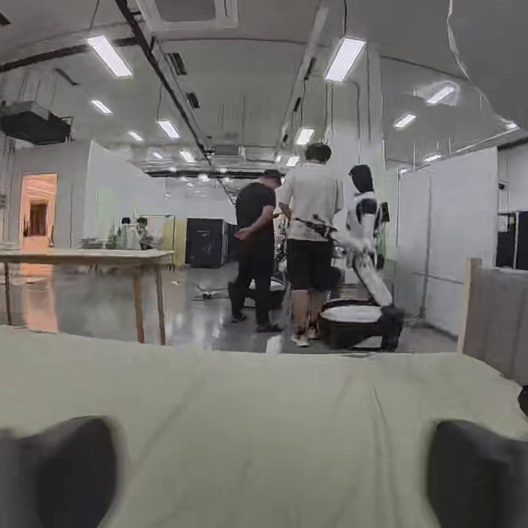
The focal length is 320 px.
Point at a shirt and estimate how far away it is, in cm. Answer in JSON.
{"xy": [313, 192], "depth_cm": 255.4}
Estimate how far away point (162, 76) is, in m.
4.591
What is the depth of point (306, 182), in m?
2.560
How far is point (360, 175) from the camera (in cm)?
258.8
